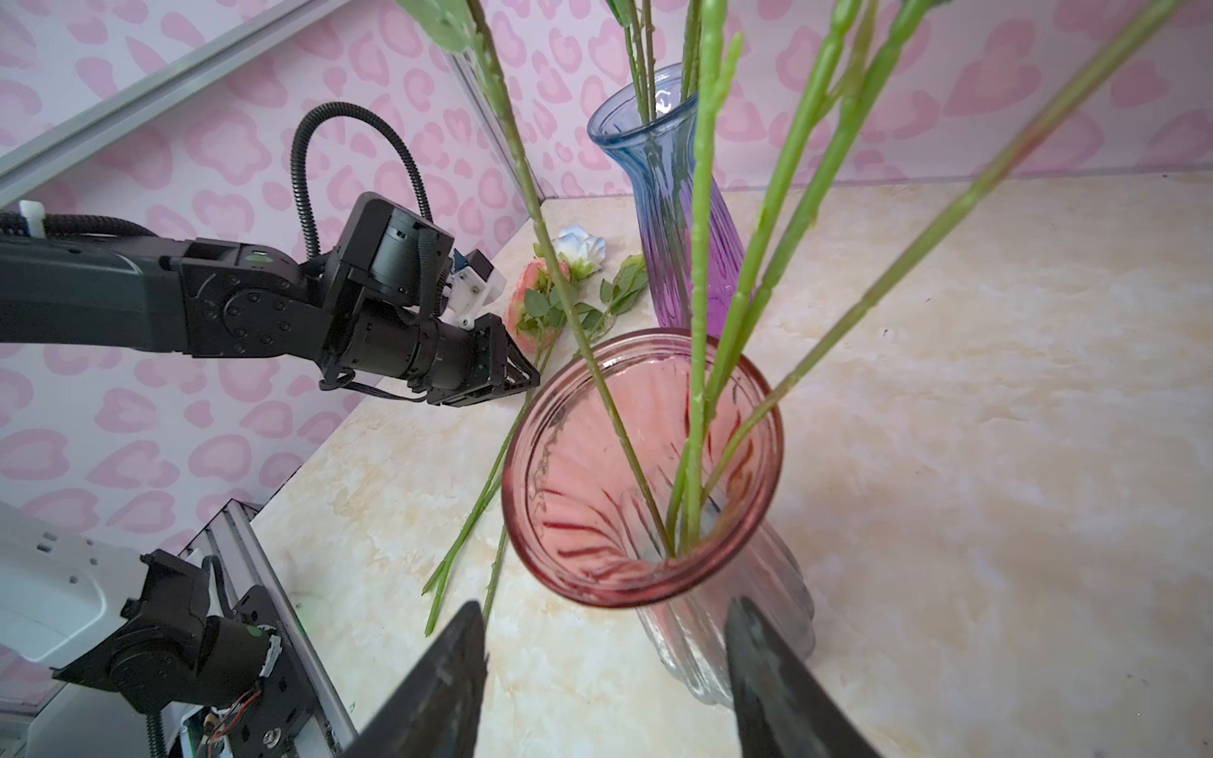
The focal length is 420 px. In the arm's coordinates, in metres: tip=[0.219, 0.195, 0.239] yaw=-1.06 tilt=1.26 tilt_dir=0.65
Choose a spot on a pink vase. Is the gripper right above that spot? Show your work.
Pink vase: at (616, 577)
Going straight down, the gripper lands at: (756, 737)
Error right in the image ≈ -0.005 m
Error up in the image ≈ 0.019 m
Image right, in the arm's axes = (cos(yaw), sin(yaw)) = (cos(-1.06), sin(-1.06)) = (0.489, -0.872)
Image up, in the arm's axes = (-sin(yaw), cos(yaw)) = (0.872, 0.489)
Move = error right × image right + error up × image up = -0.005 × (0.489, -0.872) + 0.019 × (0.872, 0.489) = (0.014, 0.014) m
Target = tip + move = (0.219, 0.195) + (0.014, 0.014) = (0.233, 0.209) m
Length of the move = √(0.014² + 0.014²) = 0.01980 m
Lined up (within 0.02 m)? 0.01980 < 0.02, so yes
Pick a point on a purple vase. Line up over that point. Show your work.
Purple vase: at (651, 148)
Going straight down, the gripper lands at: (756, 737)
Error right in the image ≈ 0.033 m, after correcting for the viewing angle (in raw pixels, the point is left of the landing spot)
Error up in the image ≈ 0.299 m
Image right, in the arm's axes = (cos(yaw), sin(yaw)) = (cos(-1.06), sin(-1.06)) = (0.489, -0.872)
Image up, in the arm's axes = (-sin(yaw), cos(yaw)) = (0.872, 0.489)
Move = error right × image right + error up × image up = 0.033 × (0.489, -0.872) + 0.299 × (0.872, 0.489) = (0.277, 0.117) m
Target = tip + move = (0.219, 0.195) + (0.277, 0.117) = (0.496, 0.312) m
Length of the move = √(0.277² + 0.117²) = 0.301 m
Lined up before moving (within 0.02 m)? 0.301 ≥ 0.02, so no
